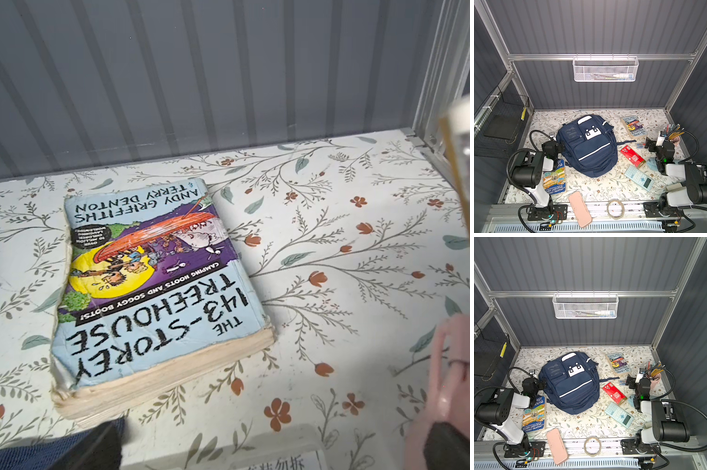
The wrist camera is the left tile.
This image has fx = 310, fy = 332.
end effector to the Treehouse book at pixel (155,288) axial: 13.5cm
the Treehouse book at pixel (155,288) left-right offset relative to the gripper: 8.7cm left
